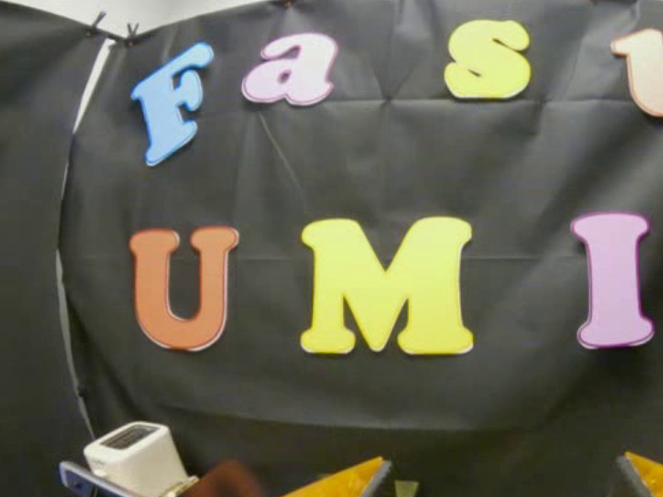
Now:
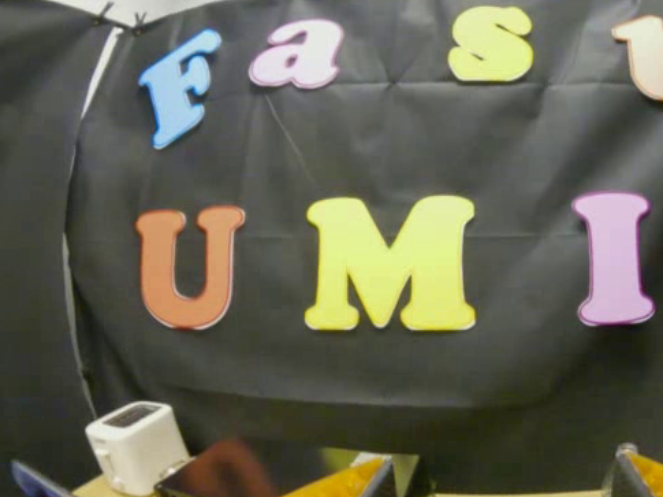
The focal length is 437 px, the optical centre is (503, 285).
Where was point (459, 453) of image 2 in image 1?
[459, 476]
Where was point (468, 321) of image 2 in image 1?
[465, 344]
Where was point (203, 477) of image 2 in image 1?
out of view
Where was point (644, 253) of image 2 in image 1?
[643, 275]
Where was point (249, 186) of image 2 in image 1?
[242, 206]
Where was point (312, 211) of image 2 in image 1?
[306, 232]
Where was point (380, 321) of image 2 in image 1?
[377, 344]
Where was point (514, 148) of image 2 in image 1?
[511, 168]
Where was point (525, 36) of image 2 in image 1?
[522, 51]
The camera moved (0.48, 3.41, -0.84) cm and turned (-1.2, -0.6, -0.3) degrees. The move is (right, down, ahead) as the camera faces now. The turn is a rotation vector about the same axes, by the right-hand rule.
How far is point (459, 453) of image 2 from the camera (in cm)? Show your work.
In image 1: (459, 476)
Lens distortion: too large to triangulate
Depth ≈ 86.1 cm
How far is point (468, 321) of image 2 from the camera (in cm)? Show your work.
In image 1: (465, 344)
Lens distortion: too large to triangulate
Depth ≈ 89.0 cm
